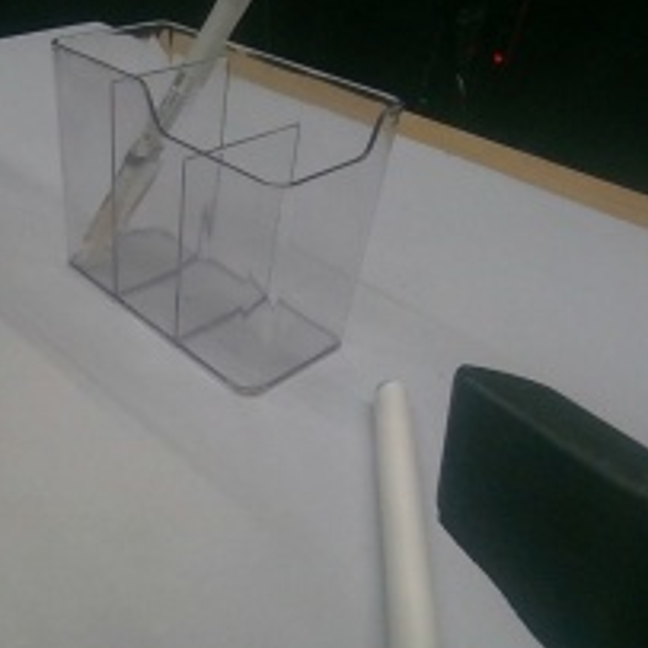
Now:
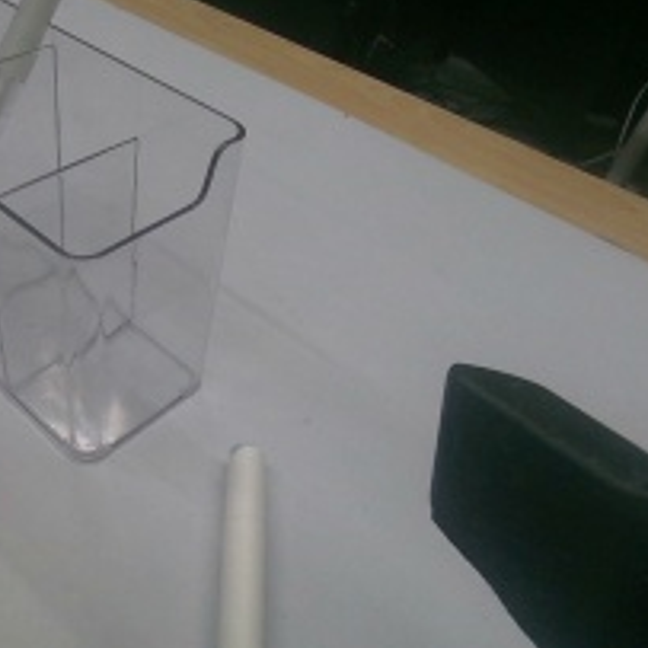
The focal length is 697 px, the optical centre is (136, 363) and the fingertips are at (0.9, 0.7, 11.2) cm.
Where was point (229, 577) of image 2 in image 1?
[387, 479]
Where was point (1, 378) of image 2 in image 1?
[169, 331]
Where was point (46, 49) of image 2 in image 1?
[222, 60]
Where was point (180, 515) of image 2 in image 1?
[332, 437]
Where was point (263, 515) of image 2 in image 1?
[411, 433]
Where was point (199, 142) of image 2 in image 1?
[358, 120]
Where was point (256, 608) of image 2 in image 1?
[416, 506]
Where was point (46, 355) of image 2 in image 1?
[210, 314]
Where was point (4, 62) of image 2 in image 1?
[190, 66]
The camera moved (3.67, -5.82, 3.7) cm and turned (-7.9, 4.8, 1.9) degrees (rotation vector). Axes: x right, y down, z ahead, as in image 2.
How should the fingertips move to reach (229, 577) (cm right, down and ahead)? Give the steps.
In image 1: (387, 479)
Lens distortion: small
With the camera's turn undone = (387, 479) rotated by (7.9, -4.8, -1.9) degrees = (322, 373)
Disparity in y = 373 - 577 = -204 px
Pixels from centre = 373 - 363 = 10 px
Depth = (focal length × move down - pixels from centre × move ahead) / disparity = (697 × (-5.82) - 10 × 3.7) / (-204) = (-4056.54 - 37) / (-204) = -4093.54 / (-204) = 20.1 cm
Right of the camera = (x - centre x) × depth / focal length = (229 - 136) × 20.1 / 697 = 2.7 cm
Down from the camera = (y - centre y) × depth / focal length = (577 - 363) × 20.1 / 697 = 6.2 cm
Offset = (right, down, depth) - fingertips = (2.7, 6.2, 20.1) - (0.9, 0.7, 11.2) = (1.8, 5.5, 8.9) cm
If I closed now, would that point be between the fingertips? no
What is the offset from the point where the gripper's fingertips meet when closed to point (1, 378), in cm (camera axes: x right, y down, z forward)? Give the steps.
In image 1: (169, 331)
Lens distortion: small
With the camera's turn undone = (169, 331) rotated by (7.9, -4.8, -1.9) degrees = (108, 233)
Disparity in y = 233 - 378 = -145 px
Pixels from centre = 233 - 363 = -130 px
Depth = (focal length × move down - pixels from centre × move ahead) / disparity = (697 × (-5.82) - (-130) × 3.7) / (-145) = (-4056.54 - (-481)) / (-145) = -3575.54 / (-145) = 24.7 cm
Right of the camera = (x - centre x) × depth / focal length = (1 - 136) × 24.7 / 697 = -4.8 cm
Down from the camera = (y - centre y) × depth / focal length = (378 - 363) × 24.7 / 697 = 0.5 cm
Offset = (right, down, depth) - fingertips = (-4.8, 0.5, 24.7) - (0.9, 0.7, 11.2) = (-5.7, -0.2, 13.5) cm
If I closed now, would that point be between the fingertips? no
